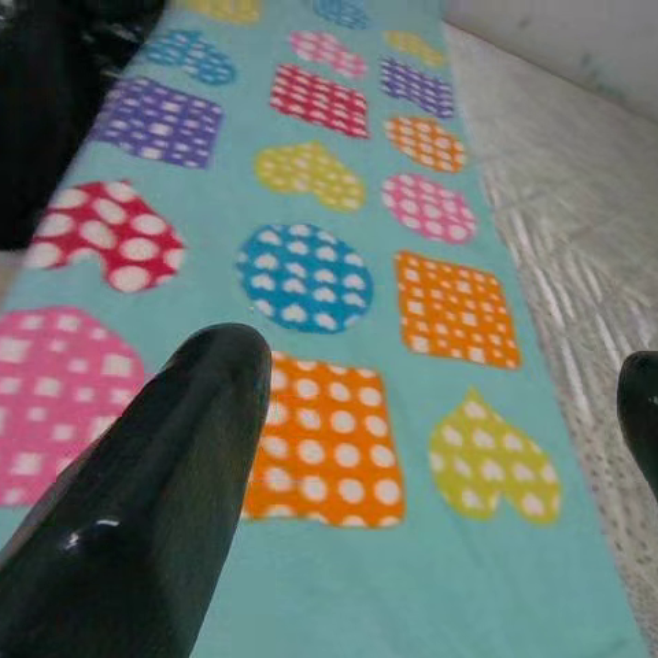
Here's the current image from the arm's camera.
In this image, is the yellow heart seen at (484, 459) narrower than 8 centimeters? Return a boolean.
false
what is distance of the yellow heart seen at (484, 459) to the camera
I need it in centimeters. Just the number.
46.8
